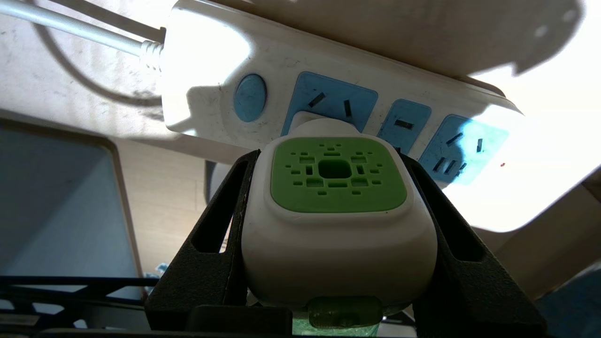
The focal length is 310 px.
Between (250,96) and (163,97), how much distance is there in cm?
4.2

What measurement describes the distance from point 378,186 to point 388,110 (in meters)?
0.060

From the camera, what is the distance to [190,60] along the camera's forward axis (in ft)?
0.423

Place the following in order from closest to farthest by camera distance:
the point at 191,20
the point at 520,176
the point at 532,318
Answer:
1. the point at 532,318
2. the point at 191,20
3. the point at 520,176

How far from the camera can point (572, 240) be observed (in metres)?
1.035

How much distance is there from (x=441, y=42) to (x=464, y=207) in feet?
0.390

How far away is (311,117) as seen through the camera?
13.1 centimetres

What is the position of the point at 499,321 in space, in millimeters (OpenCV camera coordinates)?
(40, 30, 61)

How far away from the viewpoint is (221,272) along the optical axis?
0.236ft

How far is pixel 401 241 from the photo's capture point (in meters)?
0.072

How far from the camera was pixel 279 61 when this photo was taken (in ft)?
0.408

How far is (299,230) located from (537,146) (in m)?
0.176

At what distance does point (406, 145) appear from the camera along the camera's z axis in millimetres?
139

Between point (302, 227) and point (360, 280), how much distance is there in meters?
0.018

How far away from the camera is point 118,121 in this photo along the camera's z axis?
163mm

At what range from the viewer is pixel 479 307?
6.4cm

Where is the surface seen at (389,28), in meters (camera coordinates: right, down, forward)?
(0.039, -0.064, 0.136)

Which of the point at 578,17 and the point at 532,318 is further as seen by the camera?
the point at 578,17

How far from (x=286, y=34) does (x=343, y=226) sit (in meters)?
0.088

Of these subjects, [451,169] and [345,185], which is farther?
[451,169]

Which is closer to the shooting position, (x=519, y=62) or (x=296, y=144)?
(x=296, y=144)

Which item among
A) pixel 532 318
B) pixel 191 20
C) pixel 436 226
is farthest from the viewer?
pixel 191 20

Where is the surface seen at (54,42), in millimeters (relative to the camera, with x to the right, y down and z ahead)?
(-112, -59, 137)
